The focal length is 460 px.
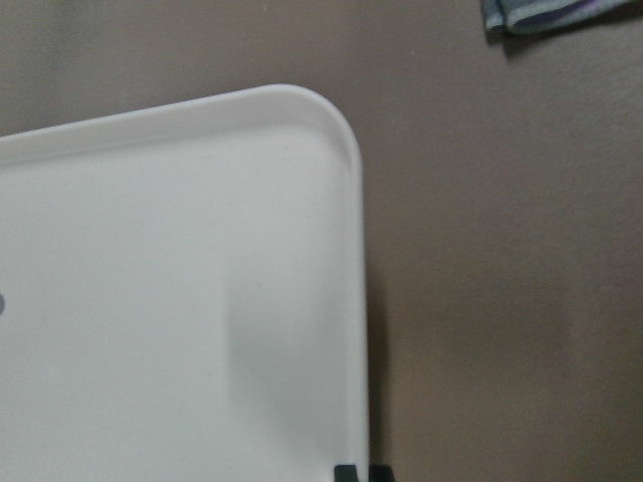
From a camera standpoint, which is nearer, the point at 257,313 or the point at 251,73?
the point at 257,313

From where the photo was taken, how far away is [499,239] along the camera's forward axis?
0.21 meters

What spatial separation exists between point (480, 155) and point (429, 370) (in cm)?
10.5

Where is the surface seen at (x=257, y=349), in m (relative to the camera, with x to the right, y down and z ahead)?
(-0.031, 0.053, 0.223)

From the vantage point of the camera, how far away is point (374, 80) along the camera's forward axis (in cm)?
25.2

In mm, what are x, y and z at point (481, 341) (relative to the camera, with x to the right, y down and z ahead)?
(72, 46, 209)

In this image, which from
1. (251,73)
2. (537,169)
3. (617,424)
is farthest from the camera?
(251,73)

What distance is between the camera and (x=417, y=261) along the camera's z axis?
228 millimetres

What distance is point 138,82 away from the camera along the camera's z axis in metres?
0.34

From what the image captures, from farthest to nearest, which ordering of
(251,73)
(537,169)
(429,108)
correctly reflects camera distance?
(251,73)
(429,108)
(537,169)

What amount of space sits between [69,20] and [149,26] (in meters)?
0.11

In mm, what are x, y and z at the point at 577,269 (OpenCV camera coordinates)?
(107, 13, 195)

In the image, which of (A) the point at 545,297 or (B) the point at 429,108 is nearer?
(A) the point at 545,297

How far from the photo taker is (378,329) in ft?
0.76

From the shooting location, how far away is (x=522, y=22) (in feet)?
0.70

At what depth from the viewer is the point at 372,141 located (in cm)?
24.8

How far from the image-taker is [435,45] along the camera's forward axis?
0.24 metres

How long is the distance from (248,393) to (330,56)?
7.43 inches

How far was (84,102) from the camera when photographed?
37.2 cm

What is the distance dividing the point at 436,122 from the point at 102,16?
301 millimetres

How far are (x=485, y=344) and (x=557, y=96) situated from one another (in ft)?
0.38

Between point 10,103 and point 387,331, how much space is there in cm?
41.2

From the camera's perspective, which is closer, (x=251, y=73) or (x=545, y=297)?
(x=545, y=297)
